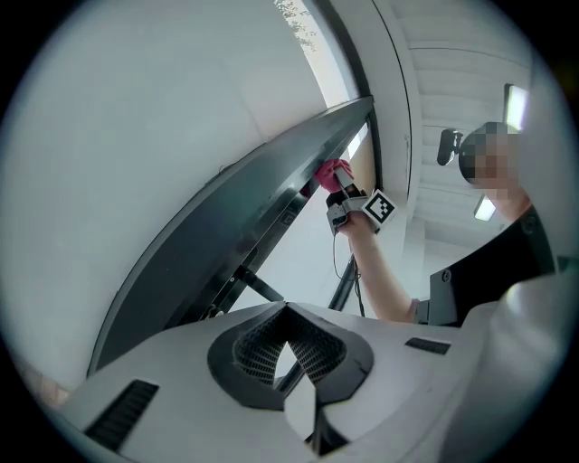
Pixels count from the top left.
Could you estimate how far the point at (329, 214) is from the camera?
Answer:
about 0.331m
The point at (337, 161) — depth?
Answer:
about 0.348m
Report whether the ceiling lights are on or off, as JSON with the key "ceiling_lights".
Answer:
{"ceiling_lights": "on"}
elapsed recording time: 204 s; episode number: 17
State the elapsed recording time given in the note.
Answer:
The elapsed recording time is 204 s.
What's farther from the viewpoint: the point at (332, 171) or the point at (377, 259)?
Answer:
the point at (332, 171)
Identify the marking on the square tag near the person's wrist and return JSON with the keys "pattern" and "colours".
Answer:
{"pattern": "blocky fiducial marker", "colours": ["black", "white"]}
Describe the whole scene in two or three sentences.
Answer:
A fisheye view, tilted on its side, shows a person in a dark top reaching an arm toward a long dark beam-like edge, with something pinkish-red at the hand and a device strapped near the wrist. The black jaws of a gripper are in the foreground on a pale grey body. The room around them is mostly white, with lights on the ceiling.
